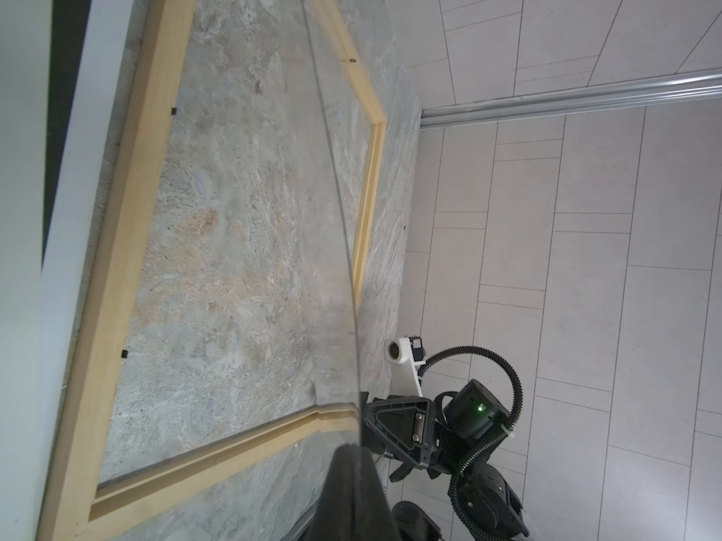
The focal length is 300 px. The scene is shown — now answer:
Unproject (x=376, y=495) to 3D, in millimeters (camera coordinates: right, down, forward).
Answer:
(4, 49, 68)

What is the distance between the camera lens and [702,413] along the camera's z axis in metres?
0.572

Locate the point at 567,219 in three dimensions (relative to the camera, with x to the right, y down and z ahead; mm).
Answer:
(448, -100, 684)

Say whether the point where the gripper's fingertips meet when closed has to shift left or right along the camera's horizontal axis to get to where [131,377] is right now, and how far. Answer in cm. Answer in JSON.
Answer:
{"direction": "left", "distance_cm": 13.8}

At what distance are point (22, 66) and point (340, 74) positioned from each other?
31.2 centimetres

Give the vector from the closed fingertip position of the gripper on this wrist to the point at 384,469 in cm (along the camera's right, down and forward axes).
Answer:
(5.9, 39.0, 60.9)

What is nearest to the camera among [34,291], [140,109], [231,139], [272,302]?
[34,291]

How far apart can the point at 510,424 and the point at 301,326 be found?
288mm

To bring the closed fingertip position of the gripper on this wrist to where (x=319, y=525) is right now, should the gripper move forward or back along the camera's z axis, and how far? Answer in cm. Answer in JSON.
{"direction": "back", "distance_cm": 3.1}

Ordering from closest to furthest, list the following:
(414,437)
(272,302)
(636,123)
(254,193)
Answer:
(254,193) < (272,302) < (414,437) < (636,123)

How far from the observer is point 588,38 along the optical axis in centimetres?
55.9

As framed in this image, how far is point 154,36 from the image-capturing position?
0.581 feet

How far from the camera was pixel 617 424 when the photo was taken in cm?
61.1

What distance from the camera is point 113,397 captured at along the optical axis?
0.540 feet

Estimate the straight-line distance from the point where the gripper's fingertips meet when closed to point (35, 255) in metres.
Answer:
0.167

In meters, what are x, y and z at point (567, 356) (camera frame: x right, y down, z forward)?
(0.439, 0.173, 0.654)

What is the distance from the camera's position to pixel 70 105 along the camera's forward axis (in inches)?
5.72

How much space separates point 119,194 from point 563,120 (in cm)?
84.3

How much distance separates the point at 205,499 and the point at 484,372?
0.629 metres

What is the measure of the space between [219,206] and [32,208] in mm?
106

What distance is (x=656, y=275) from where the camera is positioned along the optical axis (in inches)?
24.44

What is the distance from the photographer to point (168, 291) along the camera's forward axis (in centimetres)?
19.7

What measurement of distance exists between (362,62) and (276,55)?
0.200 meters

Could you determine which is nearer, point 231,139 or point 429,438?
point 231,139

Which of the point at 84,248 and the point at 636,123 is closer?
the point at 84,248

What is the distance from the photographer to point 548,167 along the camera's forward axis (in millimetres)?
709
